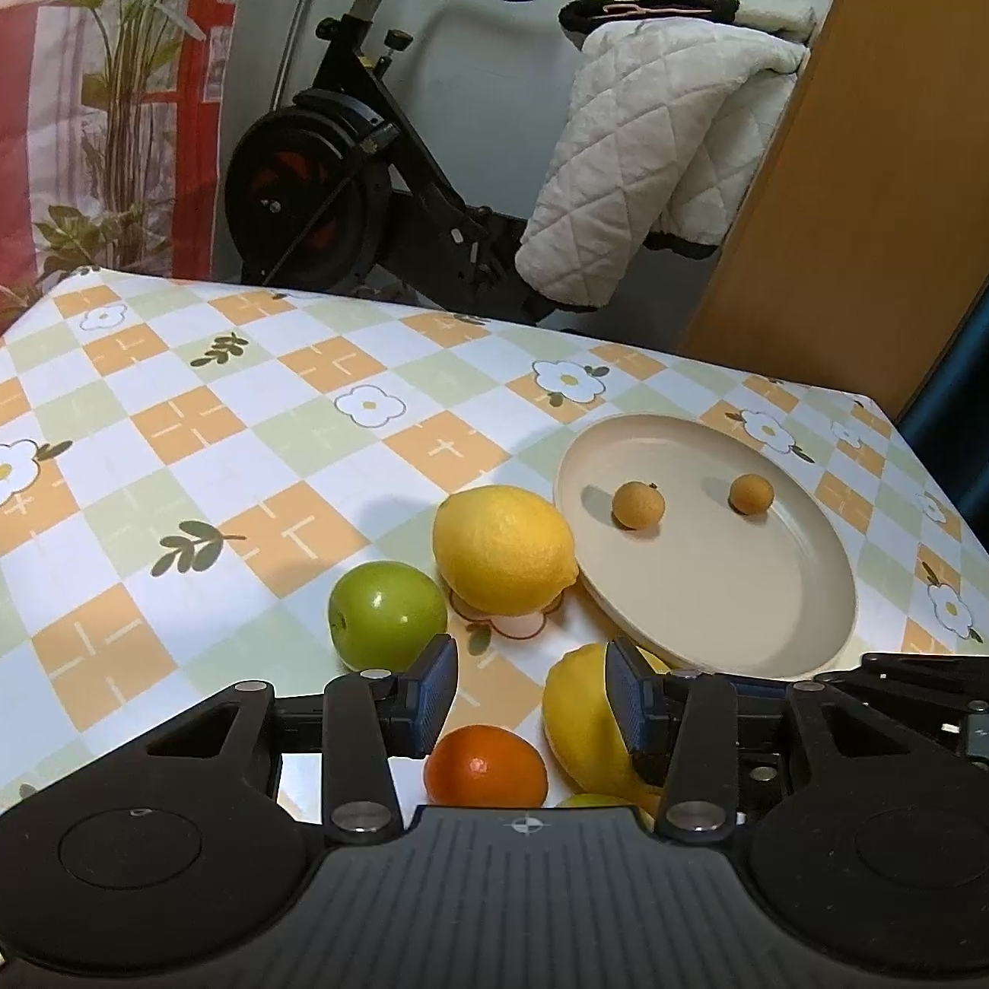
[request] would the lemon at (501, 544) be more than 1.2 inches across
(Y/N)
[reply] Y.
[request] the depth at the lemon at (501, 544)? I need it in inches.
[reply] 8.9
